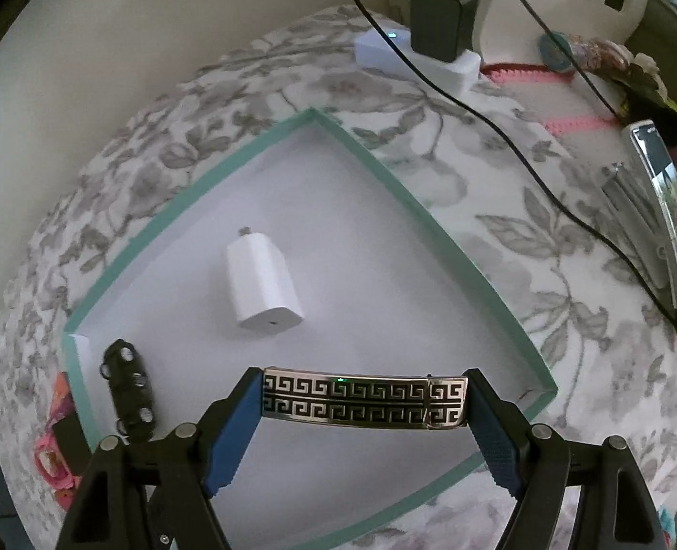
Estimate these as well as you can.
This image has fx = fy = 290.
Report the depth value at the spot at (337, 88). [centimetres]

About 23.3 cm.

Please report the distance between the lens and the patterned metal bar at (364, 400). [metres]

It's roughly 0.099 m from the lens.

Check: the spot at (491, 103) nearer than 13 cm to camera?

nope

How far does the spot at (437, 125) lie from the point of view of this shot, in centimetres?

20.1 cm from the camera.

